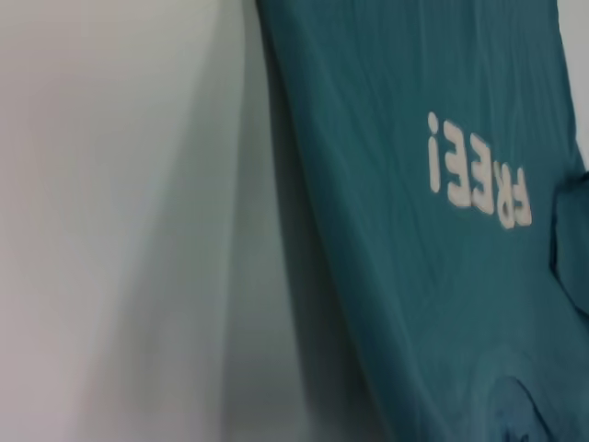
Is the point at (104, 363) less than 20 cm away from where the picture was taken? (Y/N)
Answer: Y
Looking at this photo, what's the depth of the point at (38, 36)? Tell me briefly.
Answer: 16 cm from the camera.
Estimate how far from the lens the point at (127, 165) is. Tell me briefly.
Answer: 17 cm or so.
When you look at this picture and think about how far things are from the camera, which would you say is nearer, the point at (277, 75) or the point at (150, 110)? Answer in a sentence.
Answer: I'd say the point at (150, 110).
Let me check the distance from the point at (137, 186) to the point at (150, 110). Tell me briefly.
Answer: About 3 cm, straight-line.
Along the viewing direction, how far away is the point at (137, 186)? Tell me briefly.
Answer: Roughly 17 cm.
